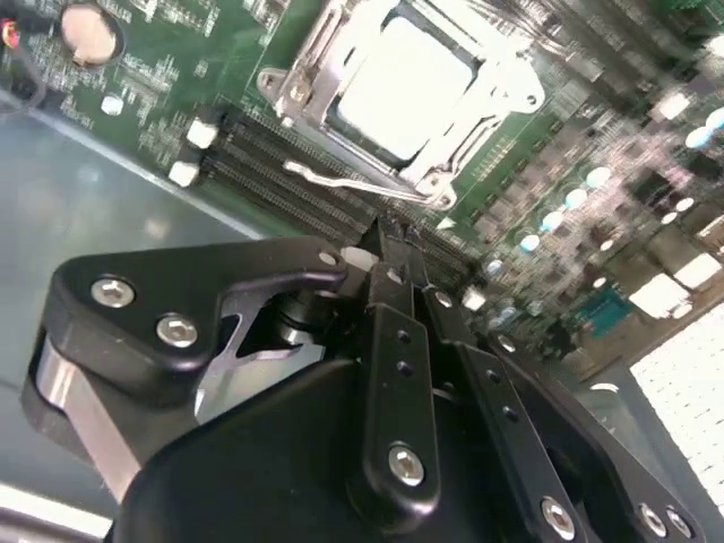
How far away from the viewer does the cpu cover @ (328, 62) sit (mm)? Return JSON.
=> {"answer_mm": 174}
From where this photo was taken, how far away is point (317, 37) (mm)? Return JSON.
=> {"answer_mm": 170}
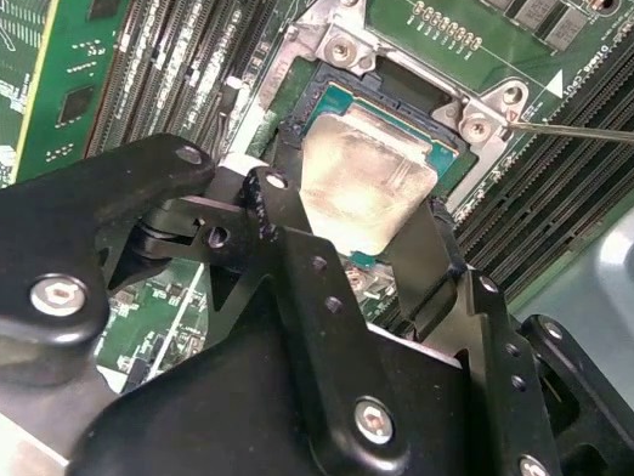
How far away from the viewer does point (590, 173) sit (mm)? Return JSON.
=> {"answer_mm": 152}
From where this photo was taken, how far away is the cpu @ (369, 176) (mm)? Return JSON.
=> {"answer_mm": 144}
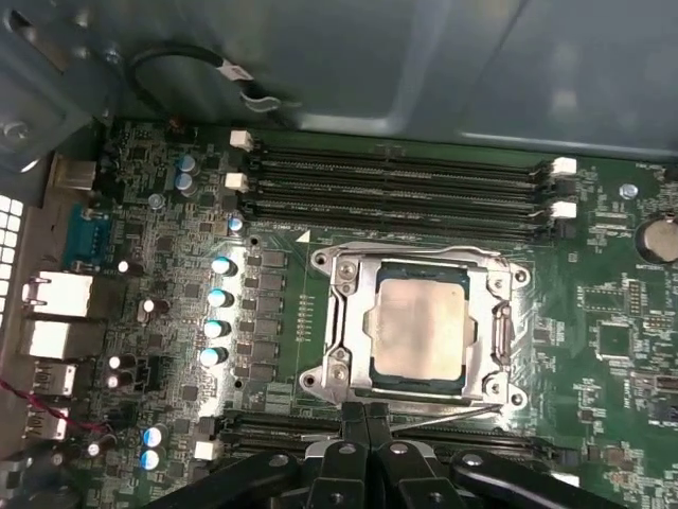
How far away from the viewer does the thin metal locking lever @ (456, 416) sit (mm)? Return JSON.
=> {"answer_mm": 186}
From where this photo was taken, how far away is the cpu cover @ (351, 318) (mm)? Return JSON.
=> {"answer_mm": 188}
